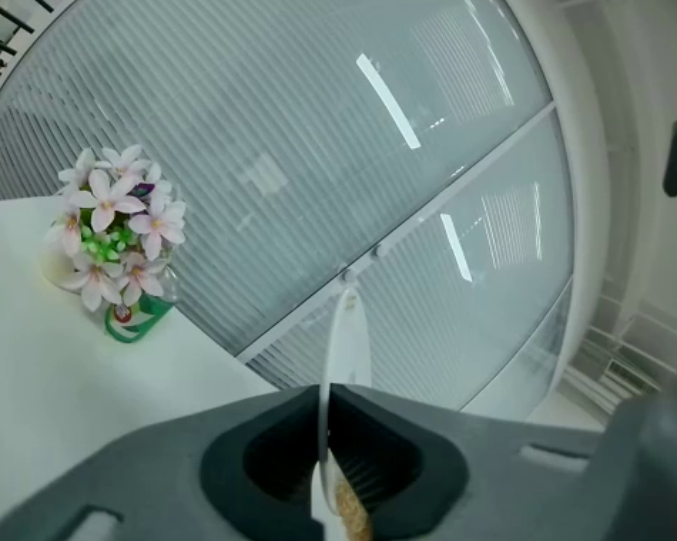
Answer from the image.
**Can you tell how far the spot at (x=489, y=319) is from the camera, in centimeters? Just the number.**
78.4

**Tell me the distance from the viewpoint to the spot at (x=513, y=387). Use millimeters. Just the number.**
1203

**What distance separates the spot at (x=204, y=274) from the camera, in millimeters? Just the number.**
421

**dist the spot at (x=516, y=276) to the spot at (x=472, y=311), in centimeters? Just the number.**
29.6

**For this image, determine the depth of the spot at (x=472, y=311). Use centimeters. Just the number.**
72.1

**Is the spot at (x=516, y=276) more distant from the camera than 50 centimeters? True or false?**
True.

